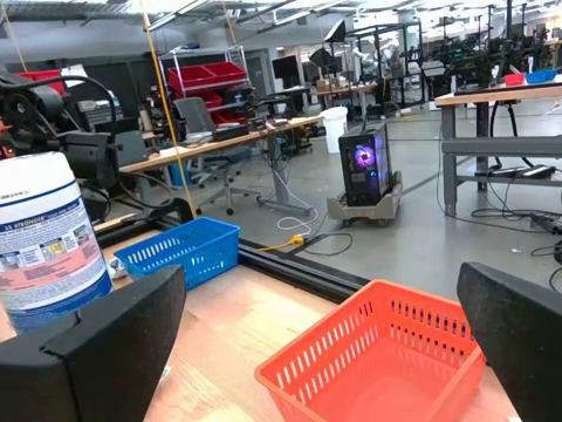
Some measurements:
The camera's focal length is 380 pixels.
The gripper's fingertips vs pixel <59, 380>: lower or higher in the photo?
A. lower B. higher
B
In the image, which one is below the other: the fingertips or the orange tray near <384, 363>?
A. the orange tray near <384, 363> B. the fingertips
A
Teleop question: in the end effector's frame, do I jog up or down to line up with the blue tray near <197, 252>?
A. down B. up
A
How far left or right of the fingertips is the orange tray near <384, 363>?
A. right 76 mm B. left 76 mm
A
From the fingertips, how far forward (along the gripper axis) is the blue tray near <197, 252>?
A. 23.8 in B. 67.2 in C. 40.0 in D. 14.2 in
D
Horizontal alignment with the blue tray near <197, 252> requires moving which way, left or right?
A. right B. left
B
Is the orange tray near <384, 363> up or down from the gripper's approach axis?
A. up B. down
B
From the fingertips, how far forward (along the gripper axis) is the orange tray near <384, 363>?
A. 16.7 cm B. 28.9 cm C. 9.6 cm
A
